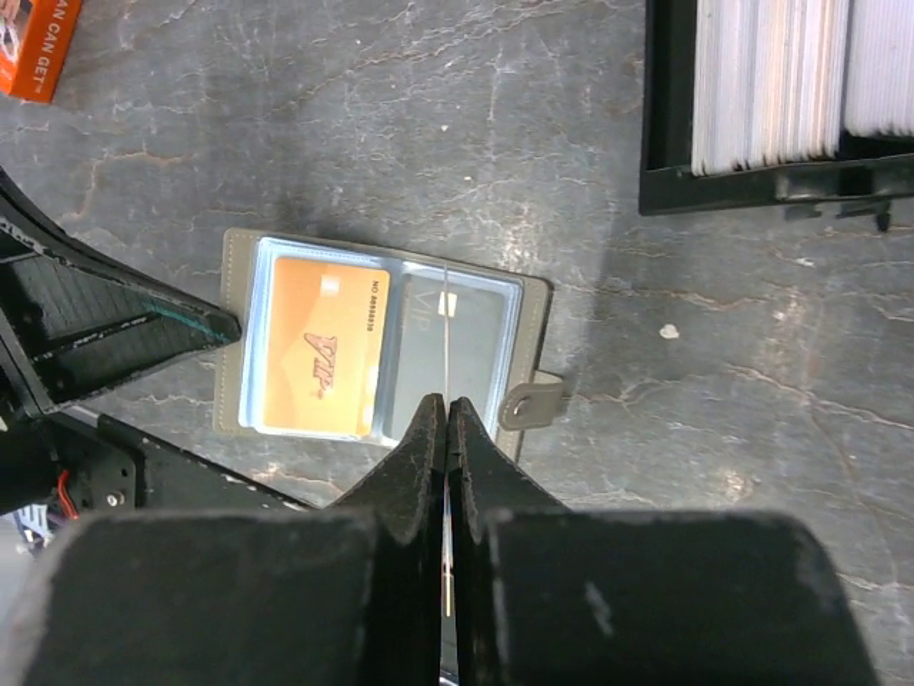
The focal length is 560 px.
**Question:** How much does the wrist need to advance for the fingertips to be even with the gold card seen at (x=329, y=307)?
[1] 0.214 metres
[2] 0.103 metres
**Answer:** 2

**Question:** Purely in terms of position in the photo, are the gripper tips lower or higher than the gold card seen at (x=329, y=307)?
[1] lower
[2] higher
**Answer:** 1

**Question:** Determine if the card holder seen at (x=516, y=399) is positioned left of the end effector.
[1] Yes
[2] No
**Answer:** 2

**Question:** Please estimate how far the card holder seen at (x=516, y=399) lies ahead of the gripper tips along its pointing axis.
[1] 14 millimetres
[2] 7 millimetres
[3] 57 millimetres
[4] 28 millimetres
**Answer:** 3

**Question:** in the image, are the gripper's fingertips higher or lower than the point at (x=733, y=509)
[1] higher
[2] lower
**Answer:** 1

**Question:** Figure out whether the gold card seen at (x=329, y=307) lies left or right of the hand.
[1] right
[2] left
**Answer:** 2

